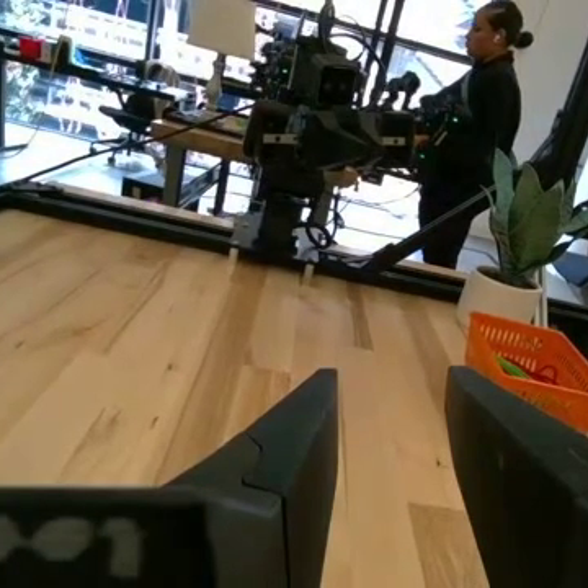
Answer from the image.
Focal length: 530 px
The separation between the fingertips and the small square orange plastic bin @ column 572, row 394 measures 40 cm.
